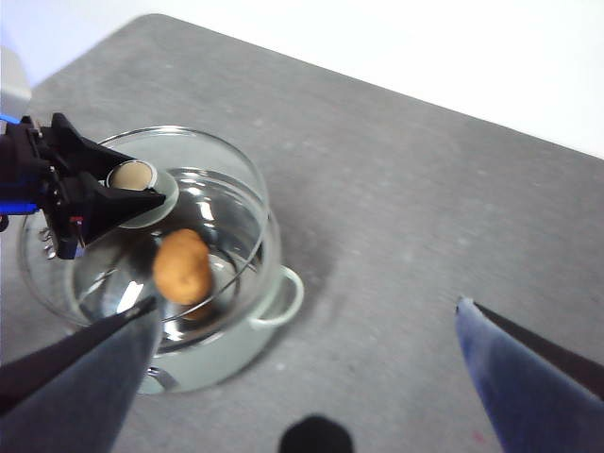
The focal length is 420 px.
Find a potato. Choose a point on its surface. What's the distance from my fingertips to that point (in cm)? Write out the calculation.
Where the fingertips would meet: at (309, 307), depth ≈ 13.4 cm
Potato: at (183, 267), depth ≈ 48.4 cm
Ahead = object depth - fingertip depth = 48.4 - 13.4 = 35.0 cm
Right of the fingertips ≈ -14.3 cm
Down from the fingertips ≈ 2.2 cm
Distance = √(ahead² + right² + down²) = √(35.0² + (-14.3)² + 2.2²) = 37.9 cm
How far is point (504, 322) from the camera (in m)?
0.111
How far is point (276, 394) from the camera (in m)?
0.505
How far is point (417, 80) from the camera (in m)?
0.792
